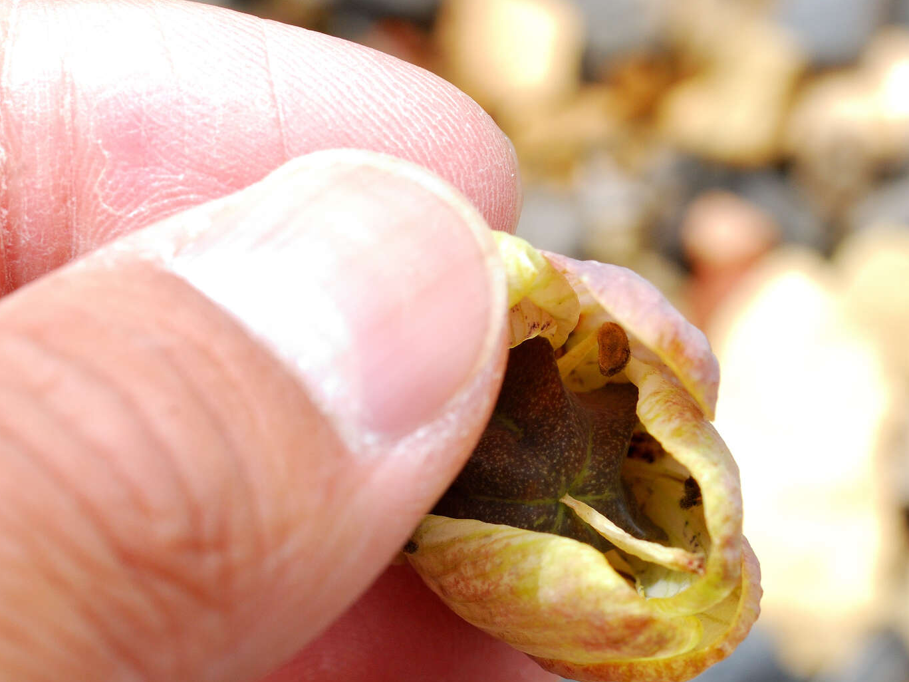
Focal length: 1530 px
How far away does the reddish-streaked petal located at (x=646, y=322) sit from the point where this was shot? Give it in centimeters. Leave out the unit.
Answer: 7.7
